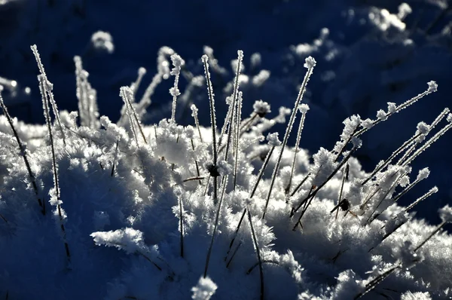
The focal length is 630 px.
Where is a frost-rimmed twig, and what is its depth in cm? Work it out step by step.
Location: (54, 163)
Endpoints: (41, 75), (68, 261)
Apparent size = sqrt((68 - 41)**2 + (261 - 75)**2) = 188 px
True size ~ 10.0 cm
Depth = focal length * true size / apparent size = 630 * 10.0 / 188 = 33.5 cm
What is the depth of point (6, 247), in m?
0.337
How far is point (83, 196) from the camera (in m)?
0.358
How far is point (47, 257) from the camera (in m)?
0.335
